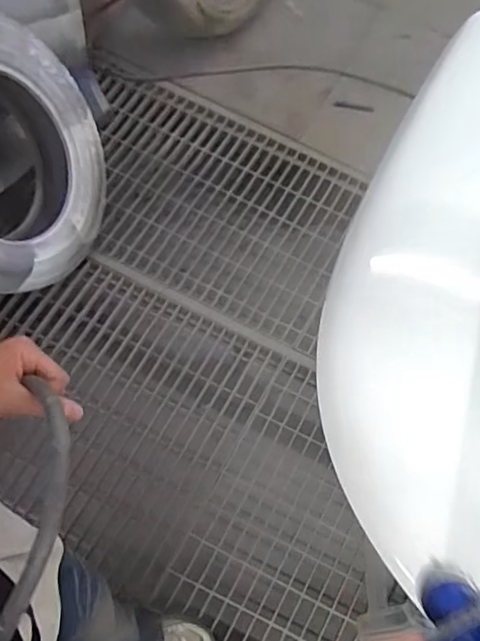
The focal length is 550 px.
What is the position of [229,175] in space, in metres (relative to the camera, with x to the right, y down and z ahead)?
(-0.026, -0.445, 1.975)

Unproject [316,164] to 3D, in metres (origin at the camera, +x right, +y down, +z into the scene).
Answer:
(0.264, -0.489, 1.989)

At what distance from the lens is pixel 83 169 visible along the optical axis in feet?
5.376

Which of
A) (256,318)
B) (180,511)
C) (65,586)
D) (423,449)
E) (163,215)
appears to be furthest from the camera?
(163,215)

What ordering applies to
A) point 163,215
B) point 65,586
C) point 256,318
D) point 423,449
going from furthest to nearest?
point 163,215 → point 256,318 → point 423,449 → point 65,586

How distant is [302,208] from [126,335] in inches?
28.08

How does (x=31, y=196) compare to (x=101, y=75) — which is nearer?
(x=31, y=196)

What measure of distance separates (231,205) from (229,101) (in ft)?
1.613

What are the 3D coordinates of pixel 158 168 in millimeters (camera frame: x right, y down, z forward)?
(-259, -464, 1985)

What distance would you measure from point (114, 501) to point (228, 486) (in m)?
0.328

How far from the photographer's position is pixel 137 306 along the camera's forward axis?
1712 mm

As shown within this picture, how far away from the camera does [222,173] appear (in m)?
1.979

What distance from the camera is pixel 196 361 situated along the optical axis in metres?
1.679

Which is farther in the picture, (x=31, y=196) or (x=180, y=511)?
(x=31, y=196)

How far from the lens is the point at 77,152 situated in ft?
5.276

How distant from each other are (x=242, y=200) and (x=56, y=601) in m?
1.549

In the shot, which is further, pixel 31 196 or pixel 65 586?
pixel 31 196

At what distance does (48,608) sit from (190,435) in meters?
1.107

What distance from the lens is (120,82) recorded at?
2037 millimetres

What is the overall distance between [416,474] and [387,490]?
0.078 m

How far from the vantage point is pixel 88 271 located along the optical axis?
1.726 m

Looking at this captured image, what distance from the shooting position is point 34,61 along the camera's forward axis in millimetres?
1458

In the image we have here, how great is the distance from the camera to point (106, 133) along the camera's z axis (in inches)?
78.00
